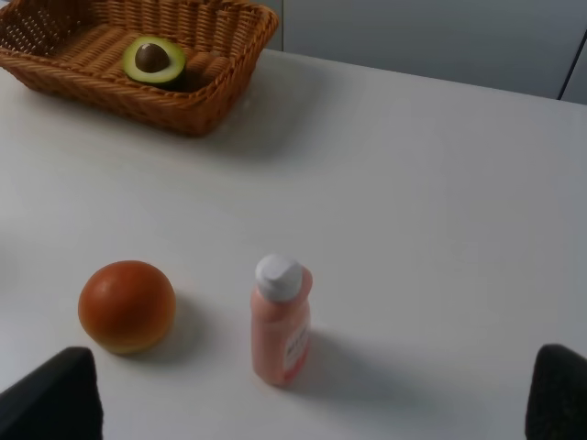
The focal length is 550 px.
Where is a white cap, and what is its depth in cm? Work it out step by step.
Pixel: (278, 277)
Opposite edges: (278, 255), (278, 302)
Span in the image = 302 - 255 = 47 px
Real span ~ 2.7 cm
Distance = focal length * real span / span in the image = 550 * 2.7 / 47 = 31.6 cm
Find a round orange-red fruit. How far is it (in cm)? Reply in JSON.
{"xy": [127, 305], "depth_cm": 37.2}
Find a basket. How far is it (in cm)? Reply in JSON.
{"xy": [212, 102], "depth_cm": 52.2}
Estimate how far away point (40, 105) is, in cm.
59.4
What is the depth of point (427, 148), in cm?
56.0
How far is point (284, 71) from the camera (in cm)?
64.9
